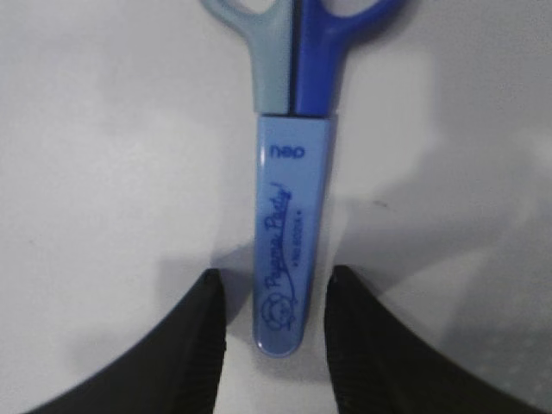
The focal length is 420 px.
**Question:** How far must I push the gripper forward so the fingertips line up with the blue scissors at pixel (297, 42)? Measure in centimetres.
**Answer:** It's 0.9 cm.

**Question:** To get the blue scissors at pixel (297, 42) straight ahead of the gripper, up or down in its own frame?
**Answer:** The gripper should go up.

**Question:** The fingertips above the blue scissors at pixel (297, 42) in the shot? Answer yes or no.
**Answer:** No.

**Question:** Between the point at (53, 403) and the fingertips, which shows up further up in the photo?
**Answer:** The fingertips are further up in the photo.

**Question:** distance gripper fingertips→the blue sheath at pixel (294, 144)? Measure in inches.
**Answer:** About 1.6 in.

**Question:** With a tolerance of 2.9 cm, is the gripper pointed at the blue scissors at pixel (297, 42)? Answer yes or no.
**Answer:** No

